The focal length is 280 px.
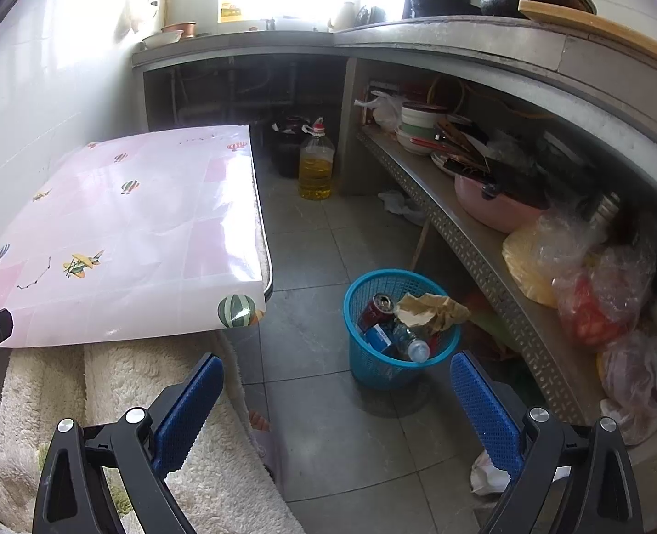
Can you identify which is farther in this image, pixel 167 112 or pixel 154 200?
pixel 167 112

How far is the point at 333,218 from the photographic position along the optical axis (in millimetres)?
1133

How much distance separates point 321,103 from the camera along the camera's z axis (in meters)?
1.380

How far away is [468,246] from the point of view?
48.7cm

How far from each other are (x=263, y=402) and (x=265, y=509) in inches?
18.02

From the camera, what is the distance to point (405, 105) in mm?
745

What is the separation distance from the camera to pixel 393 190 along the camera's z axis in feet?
4.155

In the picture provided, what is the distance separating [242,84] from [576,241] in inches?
63.55

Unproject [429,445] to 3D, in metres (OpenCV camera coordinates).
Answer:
(0.226, 0.401, 0.504)

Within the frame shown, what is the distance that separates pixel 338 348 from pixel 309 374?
105 millimetres

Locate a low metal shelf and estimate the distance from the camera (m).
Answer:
(482, 257), 0.449 m

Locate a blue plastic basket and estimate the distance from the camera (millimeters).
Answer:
[379,367], 492 millimeters

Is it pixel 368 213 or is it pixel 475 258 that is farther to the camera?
pixel 368 213

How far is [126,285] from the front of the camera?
0.664ft

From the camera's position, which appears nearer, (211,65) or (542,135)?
(542,135)

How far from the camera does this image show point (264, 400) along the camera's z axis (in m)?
0.575

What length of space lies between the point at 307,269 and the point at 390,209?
51.3 centimetres

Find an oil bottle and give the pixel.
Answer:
(315, 165)

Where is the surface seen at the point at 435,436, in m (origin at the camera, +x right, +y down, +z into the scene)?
(0.243, 0.387, 0.520)

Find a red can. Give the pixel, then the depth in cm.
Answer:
(375, 310), 56.3 cm

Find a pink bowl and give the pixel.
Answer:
[491,202]

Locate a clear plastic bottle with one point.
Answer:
(411, 341)

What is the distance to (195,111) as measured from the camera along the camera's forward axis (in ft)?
4.447
